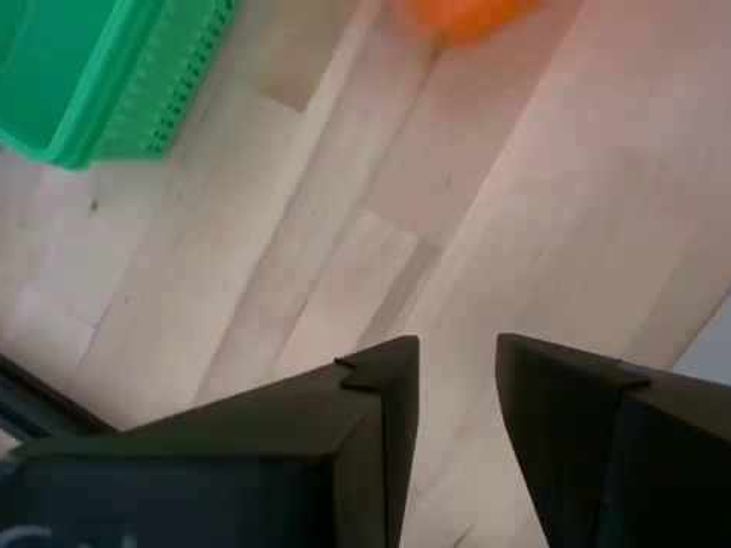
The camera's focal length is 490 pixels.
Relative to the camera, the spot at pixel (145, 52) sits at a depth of 0.206 m.
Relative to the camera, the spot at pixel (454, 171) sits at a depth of 0.228 m.
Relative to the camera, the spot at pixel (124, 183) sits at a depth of 0.265 m.
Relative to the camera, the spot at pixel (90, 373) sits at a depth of 0.265 m.
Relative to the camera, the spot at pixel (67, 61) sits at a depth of 0.272 m.
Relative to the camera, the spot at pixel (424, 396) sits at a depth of 0.228 m.
